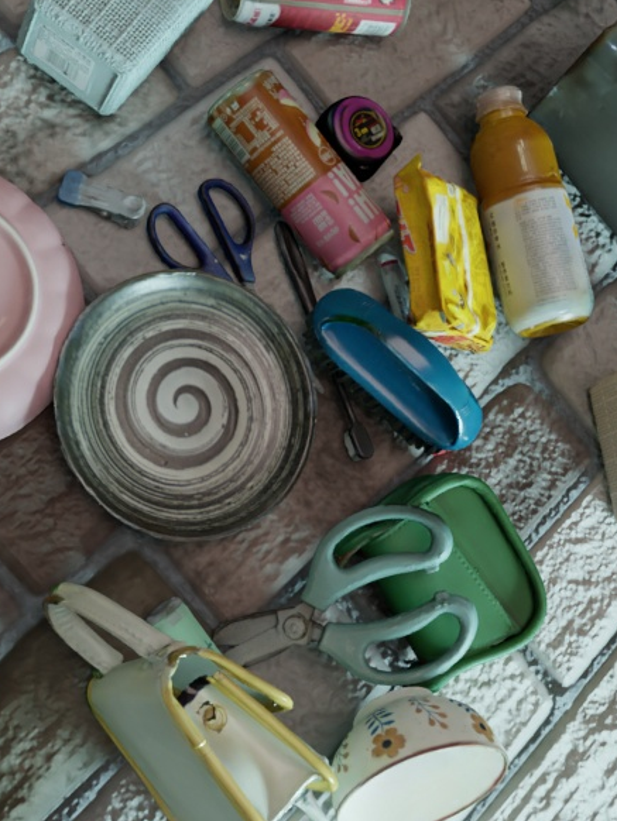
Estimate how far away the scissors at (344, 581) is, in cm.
82.7
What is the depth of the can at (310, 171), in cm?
90.5
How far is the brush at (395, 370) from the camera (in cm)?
87.8
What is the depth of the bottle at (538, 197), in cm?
97.8
